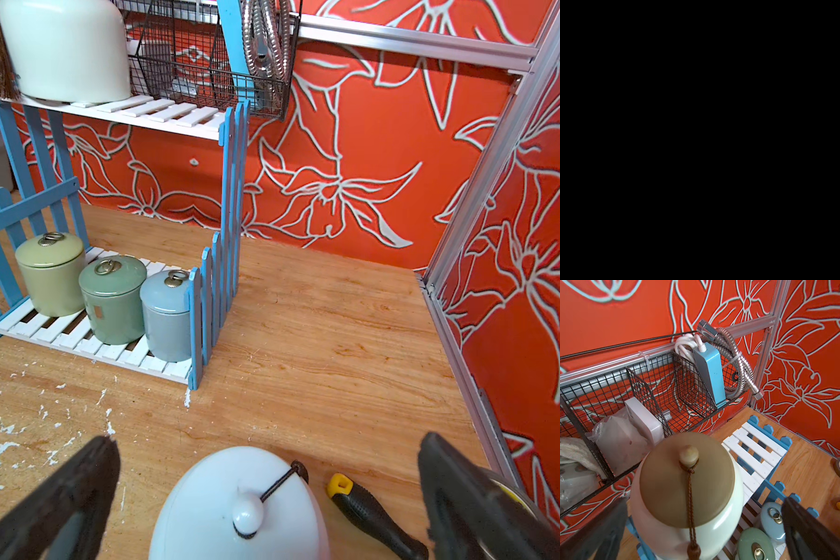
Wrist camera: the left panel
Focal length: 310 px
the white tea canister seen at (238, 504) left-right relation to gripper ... left
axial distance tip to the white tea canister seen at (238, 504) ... 5 cm
